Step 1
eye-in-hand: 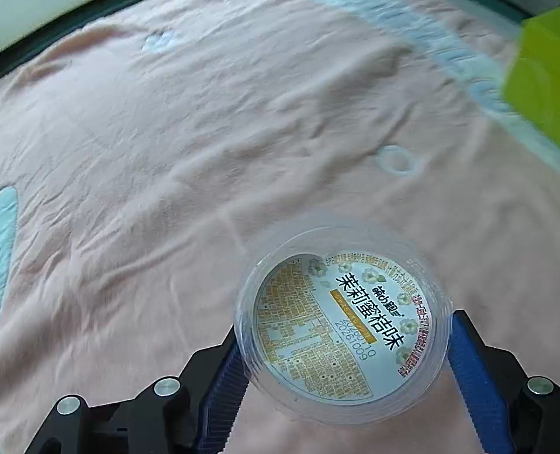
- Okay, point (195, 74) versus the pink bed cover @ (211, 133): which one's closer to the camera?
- The pink bed cover @ (211, 133).
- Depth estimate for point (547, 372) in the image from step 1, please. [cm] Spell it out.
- Fourteen centimetres.
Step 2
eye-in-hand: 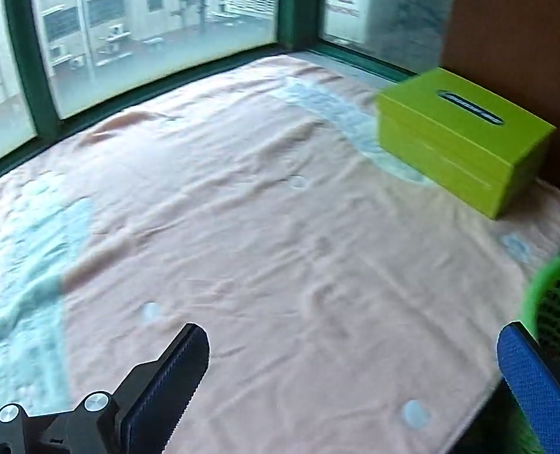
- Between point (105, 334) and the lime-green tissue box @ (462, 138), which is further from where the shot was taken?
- The lime-green tissue box @ (462, 138).
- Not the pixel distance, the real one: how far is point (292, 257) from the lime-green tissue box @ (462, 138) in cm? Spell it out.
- Twenty-three centimetres.
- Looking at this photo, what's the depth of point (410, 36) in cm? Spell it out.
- One hundred four centimetres.
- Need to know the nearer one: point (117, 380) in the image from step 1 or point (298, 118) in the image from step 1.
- Point (117, 380) in the image from step 1.
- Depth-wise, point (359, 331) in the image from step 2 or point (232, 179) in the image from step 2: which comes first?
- Point (359, 331) in the image from step 2.
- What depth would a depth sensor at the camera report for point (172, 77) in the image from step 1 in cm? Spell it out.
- Twenty-eight centimetres.
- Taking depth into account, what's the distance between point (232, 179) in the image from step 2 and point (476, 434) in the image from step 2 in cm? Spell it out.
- Forty-seven centimetres.
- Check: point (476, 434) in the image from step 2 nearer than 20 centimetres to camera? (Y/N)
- N.
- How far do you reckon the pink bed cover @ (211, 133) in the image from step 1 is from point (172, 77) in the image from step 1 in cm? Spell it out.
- Nine centimetres.
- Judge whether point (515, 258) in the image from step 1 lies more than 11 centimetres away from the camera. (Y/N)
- Y.
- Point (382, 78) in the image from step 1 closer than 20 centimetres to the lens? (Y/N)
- N.
